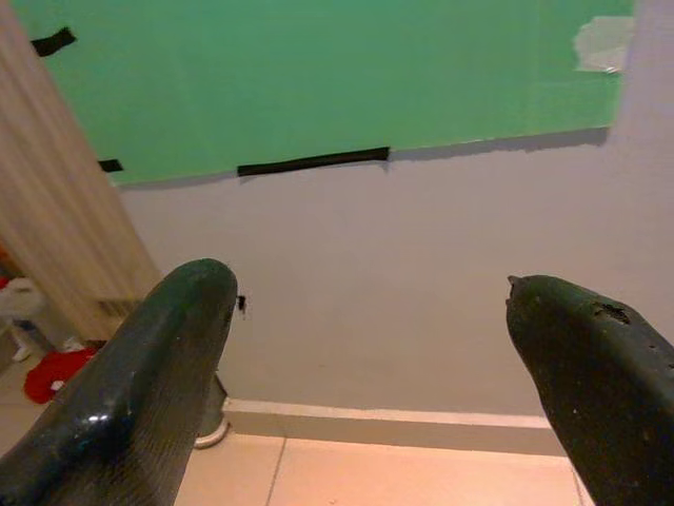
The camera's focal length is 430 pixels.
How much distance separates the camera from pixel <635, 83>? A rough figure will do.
Approx. 40 centimetres
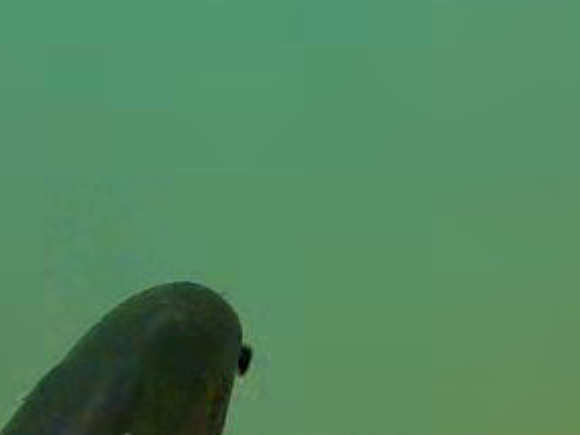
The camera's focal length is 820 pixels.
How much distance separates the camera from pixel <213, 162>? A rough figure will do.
Approx. 27 centimetres
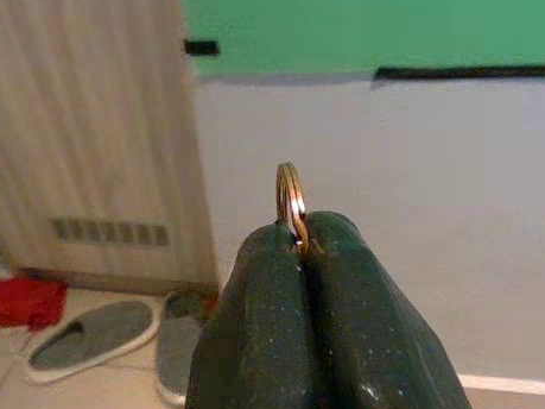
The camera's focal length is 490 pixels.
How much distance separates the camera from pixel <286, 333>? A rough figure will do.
Approx. 6 centimetres
